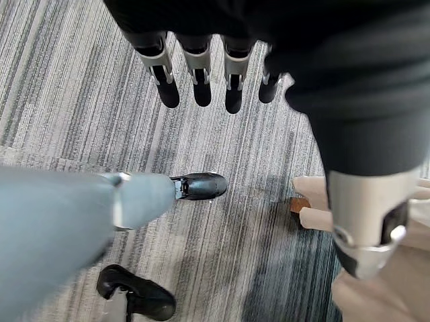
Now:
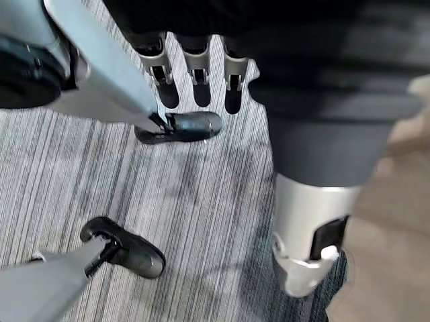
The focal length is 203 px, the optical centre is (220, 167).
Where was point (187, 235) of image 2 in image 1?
[195, 277]
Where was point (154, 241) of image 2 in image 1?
[165, 284]
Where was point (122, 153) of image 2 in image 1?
hidden
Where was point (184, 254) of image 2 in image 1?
[192, 295]
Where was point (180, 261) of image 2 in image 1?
[189, 301]
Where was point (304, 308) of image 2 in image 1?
out of view
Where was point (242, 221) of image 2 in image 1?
[245, 260]
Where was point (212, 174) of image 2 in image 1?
[218, 219]
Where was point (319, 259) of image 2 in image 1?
on the gripper
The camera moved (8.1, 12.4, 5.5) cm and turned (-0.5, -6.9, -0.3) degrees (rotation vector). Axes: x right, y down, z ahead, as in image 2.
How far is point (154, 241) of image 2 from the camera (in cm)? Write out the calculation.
In image 1: (165, 284)
Lens distortion: small
Without the rotation = (165, 284) rotated by (0.5, 6.9, 0.3) degrees = (190, 279)
Parallax in y = 279 - 241 = 38 px
Pixels from centre = 279 - 167 = 112 px
Depth = (focal length × move down - pixels from centre × move ahead) / parallax = (203 × 12.4 - 112 × 5.5) / 38 = (2517.2 - 616) / 38 = 1901.2 / 38 = 50.0 cm
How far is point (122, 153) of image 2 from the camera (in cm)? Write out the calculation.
In image 1: hidden, so can't triangulate
Depth by eye ≈ 51.0 cm
